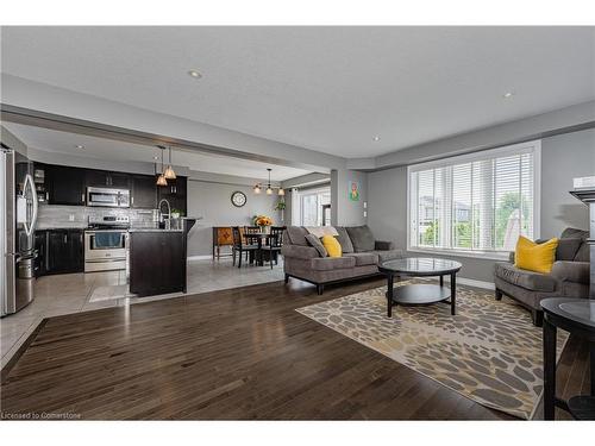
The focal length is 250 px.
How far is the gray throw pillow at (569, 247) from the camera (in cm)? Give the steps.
Edge pixels: (557, 242), (583, 242)
Actual span ≈ 30.0 cm
Span in pixels = 583 - 557 = 26 px
Distance from the camera = focal length * actual span / span in pixels = 250 * 30.0 / 26 = 288.5 cm
